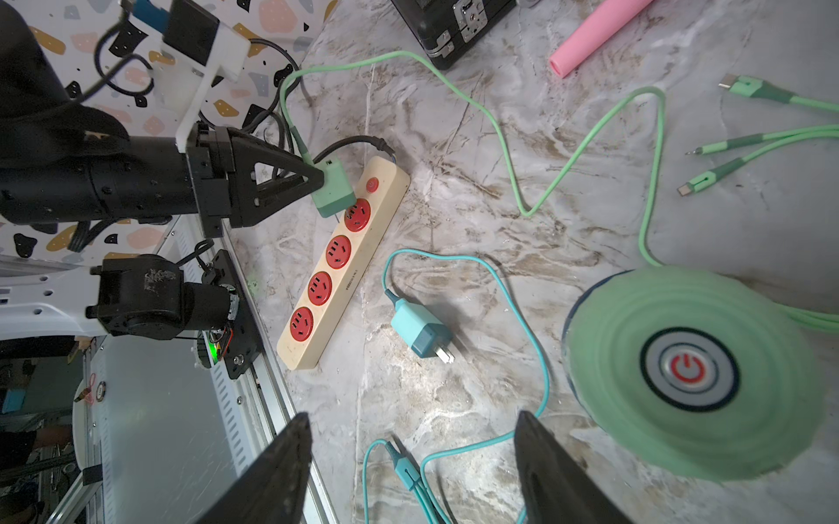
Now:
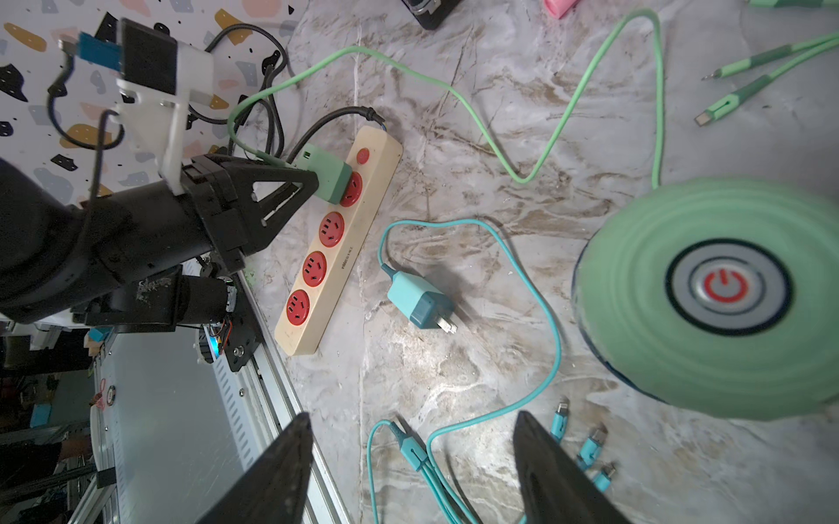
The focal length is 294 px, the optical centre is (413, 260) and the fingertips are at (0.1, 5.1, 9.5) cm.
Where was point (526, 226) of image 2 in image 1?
[522, 268]
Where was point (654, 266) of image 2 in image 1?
[633, 341]
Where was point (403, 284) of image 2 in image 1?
[406, 313]
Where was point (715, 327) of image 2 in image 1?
[675, 401]
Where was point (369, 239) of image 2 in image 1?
[373, 263]
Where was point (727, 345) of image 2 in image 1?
[683, 418]
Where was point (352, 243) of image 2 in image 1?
[358, 266]
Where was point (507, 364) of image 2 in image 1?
[499, 395]
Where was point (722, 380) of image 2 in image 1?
[680, 447]
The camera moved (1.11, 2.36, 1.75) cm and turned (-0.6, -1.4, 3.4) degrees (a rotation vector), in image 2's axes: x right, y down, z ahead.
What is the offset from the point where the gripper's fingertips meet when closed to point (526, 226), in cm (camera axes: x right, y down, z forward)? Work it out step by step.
Same point in image 1: (522, 268)
Lens distortion: small, but non-square pixels can throw off triangulation
Depth ~ 23.8 cm
Right of the camera ~ 9.1 cm
Down from the camera ~ -2.5 cm
Offset = (right, down, depth) - fingertips = (9.1, -2.5, 23.8) - (0.1, 5.1, 9.5) = (9.0, -7.6, 14.3) cm
Is that point where the fingertips would close? no
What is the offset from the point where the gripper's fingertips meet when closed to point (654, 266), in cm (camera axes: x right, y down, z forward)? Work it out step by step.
Same point in image 1: (633, 341)
Lens distortion: small, but non-square pixels can throw off triangulation
Depth ~ 10.3 cm
Right of the camera = (x - centre x) * depth / focal length = (654 - 413) * 10.3 / 294 = 8.4 cm
Down from the camera = (y - centre y) * depth / focal length = (266 - 260) * 10.3 / 294 = 0.2 cm
Offset = (right, down, depth) - fingertips = (8.4, 0.2, 10.3) - (0.1, 5.1, 9.5) = (8.3, -4.9, 0.8) cm
Is that point where the fingertips would close? no
